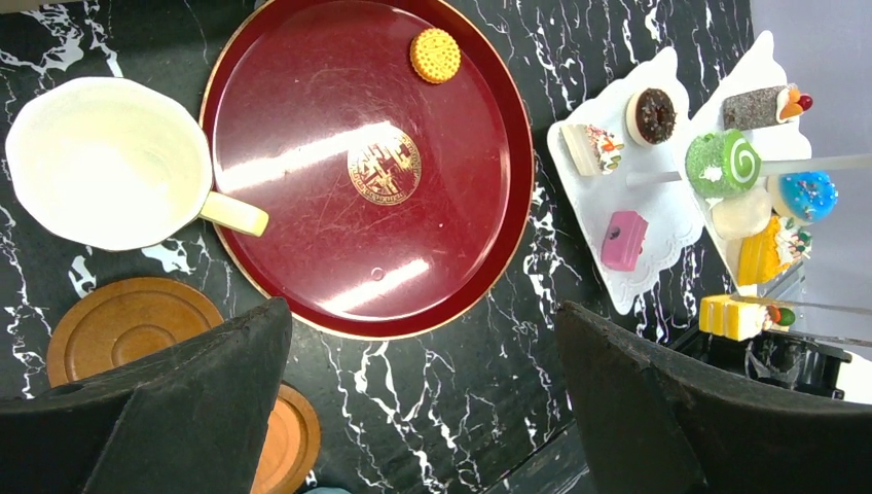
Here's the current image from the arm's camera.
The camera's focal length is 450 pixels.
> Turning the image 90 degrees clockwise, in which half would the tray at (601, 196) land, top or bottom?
Bottom
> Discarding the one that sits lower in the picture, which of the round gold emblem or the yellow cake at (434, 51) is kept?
The yellow cake
